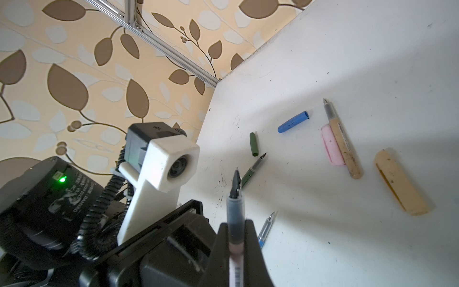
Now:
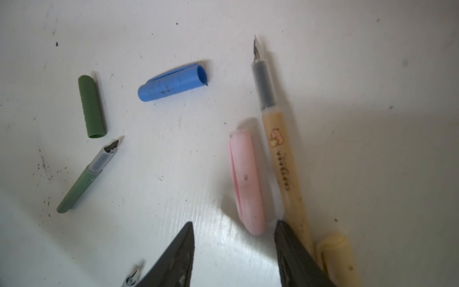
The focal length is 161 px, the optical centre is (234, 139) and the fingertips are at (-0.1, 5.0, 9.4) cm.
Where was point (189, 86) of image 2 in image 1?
[301, 120]
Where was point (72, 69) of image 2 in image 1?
[244, 134]
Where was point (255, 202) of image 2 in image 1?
[336, 149]
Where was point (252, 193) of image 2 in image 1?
[334, 146]
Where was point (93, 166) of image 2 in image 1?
[252, 167]
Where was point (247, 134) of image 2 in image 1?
[328, 126]
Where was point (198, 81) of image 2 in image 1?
[305, 116]
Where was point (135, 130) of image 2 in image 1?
[274, 147]
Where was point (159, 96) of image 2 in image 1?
[287, 128]
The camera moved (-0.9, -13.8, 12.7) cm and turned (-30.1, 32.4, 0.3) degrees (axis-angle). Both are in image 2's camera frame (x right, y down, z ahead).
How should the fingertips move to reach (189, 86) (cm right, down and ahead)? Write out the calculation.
Same point in image 1: (301, 120)
Lens distortion: small
Corrected for the turn = (301, 120) rotated by (30.1, -32.4, -0.3) degrees = (208, 22)
Parallax in y = 22 - 86 = -64 px
Pixels from centre = 22 - 139 = -117 px
Depth = (focal length * move down - pixels from centre * move ahead) / parallax = (161 * (-13.8) - (-117) * 12.7) / (-64) = (-2221.8 - (-1485.9)) / (-64) = -735.9 / (-64) = 11.5 cm
Right of the camera ~ -3.2 cm
Down from the camera ~ -3.5 cm
From the fingertips = (right, down, depth) - fingertips = (-3.2, -3.5, 11.5) - (-0.1, 5.0, 9.4) = (-3.1, -8.5, 2.1) cm
Would the fingertips close on that exact spot? no
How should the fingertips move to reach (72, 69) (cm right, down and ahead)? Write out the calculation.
Same point in image 1: (244, 134)
Lens distortion: small
Corrected for the turn = (244, 134) rotated by (30.1, -32.4, -0.3) degrees = (134, 27)
Parallax in x = 134 - 72 = 62 px
Pixels from centre = 134 - 234 = -100 px
Depth = (focal length * move right - pixels from centre * move ahead) / parallax = (161 * (-0.9) - (-100) * 12.7) / 62 = (-144.9 - (-1270)) / 62 = 1125.1 / 62 = 18.1 cm
Right of the camera ~ -18.4 cm
Down from the camera ~ -7.4 cm
From the fingertips = (right, down, depth) - fingertips = (-18.4, -7.4, 18.1) - (-0.1, 5.0, 9.4) = (-18.3, -12.4, 8.7) cm
Would the fingertips close on that exact spot? no
